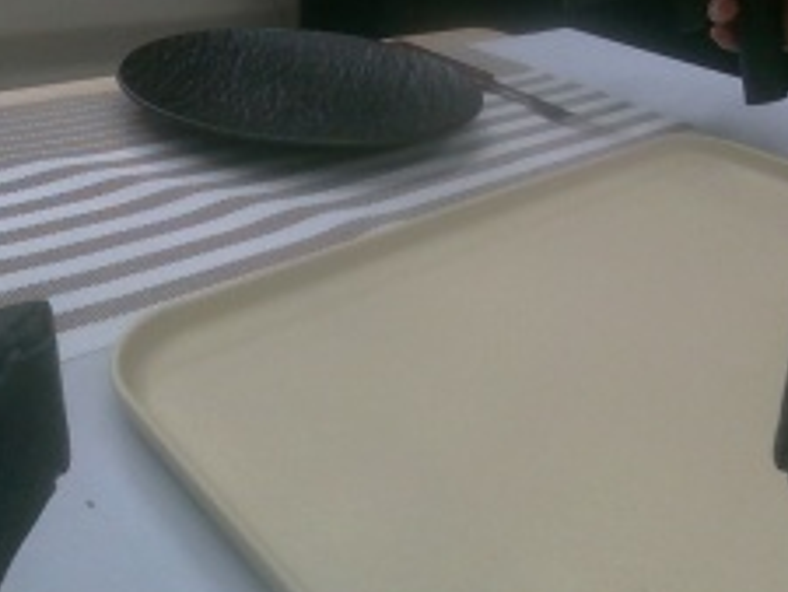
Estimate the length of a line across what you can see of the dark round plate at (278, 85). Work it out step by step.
Physical span ≈ 20.5 cm
Opposite edges: (117, 73), (480, 101)
Span in pixels = √((480 - 117)² + (101 - 73)²) = 364 px
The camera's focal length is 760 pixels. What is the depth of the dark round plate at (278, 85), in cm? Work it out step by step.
Distance from the camera = focal length · physical span / span in pixels = 760 · 20.5 / 364 = 42.8 cm
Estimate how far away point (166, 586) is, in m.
0.18
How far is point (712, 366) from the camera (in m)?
0.26
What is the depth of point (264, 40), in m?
0.52
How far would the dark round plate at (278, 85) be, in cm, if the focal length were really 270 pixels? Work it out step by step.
Distance from the camera = focal length · physical span / span in pixels = 270 · 20.5 / 364 = 15.2 cm
